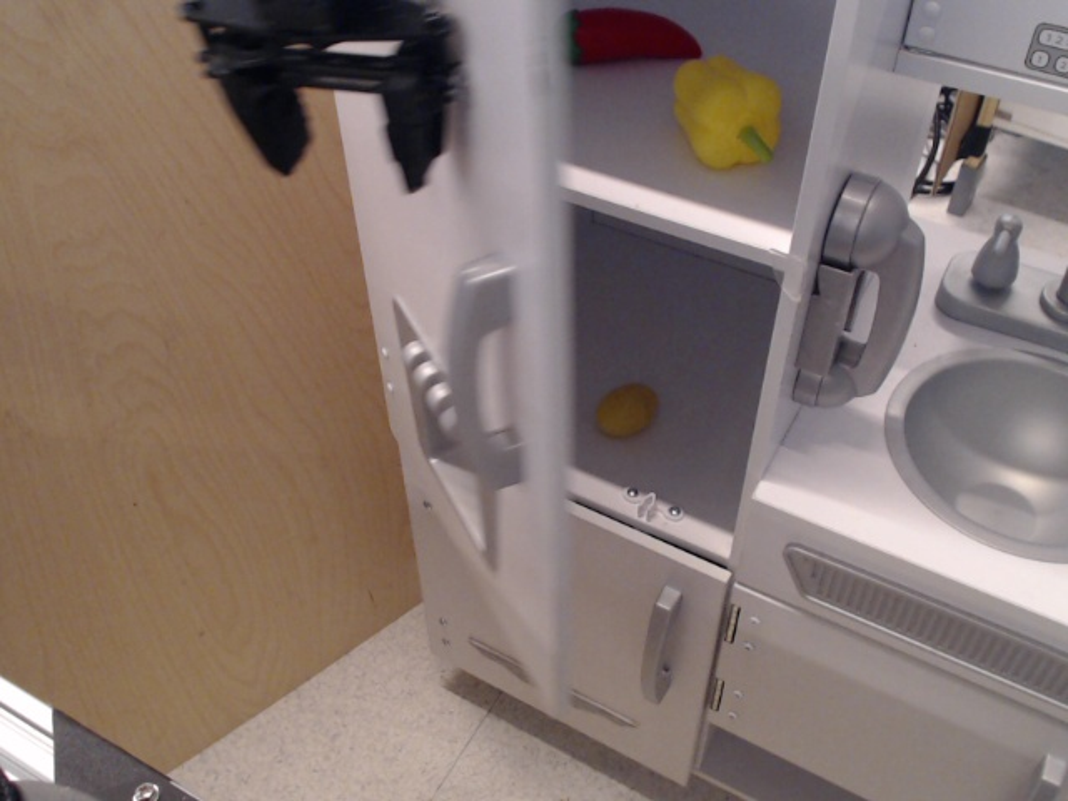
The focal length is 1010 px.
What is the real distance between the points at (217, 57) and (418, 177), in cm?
8.2
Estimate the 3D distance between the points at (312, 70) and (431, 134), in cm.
5.0
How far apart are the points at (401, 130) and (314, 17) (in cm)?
4.8
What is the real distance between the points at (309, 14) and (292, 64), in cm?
3.2
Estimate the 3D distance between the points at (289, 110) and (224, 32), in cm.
3.9
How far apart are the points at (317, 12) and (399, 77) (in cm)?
3.3
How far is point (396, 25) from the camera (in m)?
0.341
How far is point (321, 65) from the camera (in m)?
0.361
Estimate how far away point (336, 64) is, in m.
0.361
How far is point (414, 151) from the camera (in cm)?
36.9
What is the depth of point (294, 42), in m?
0.343
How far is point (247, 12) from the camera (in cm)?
35.3
